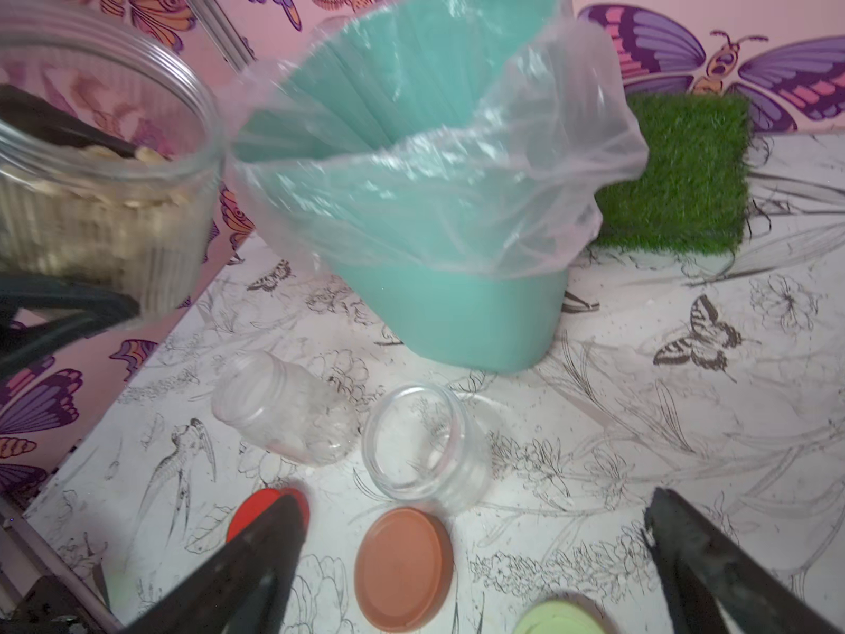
you need to point at the teal bin near x=428, y=152 - up or down in your camera picture?
Up.

Could you estimate how far the teal bin near x=428, y=152 is from the camera? I need it in cm.
Around 15.8cm.

If you want to line up with the teal bin near x=428, y=152, is it a left or a right move?
Left.

